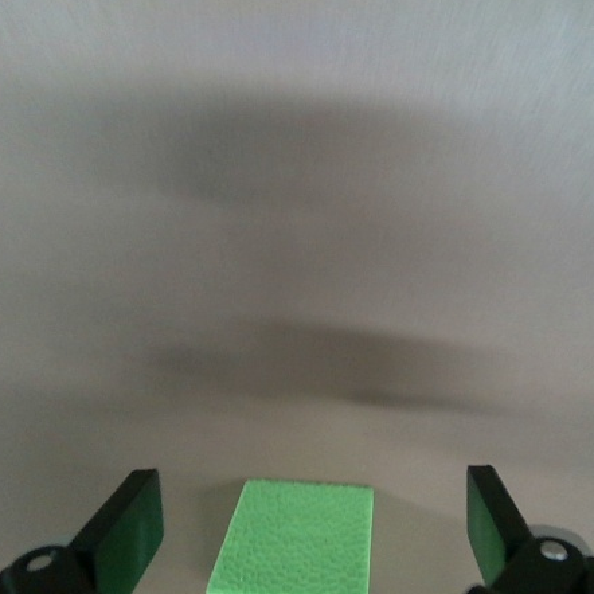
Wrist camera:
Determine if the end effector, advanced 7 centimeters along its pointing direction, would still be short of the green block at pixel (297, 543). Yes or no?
no

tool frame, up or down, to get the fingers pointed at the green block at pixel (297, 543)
down

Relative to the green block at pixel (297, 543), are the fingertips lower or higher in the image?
higher

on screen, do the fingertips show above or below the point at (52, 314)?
below

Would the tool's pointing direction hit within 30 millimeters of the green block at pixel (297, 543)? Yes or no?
no

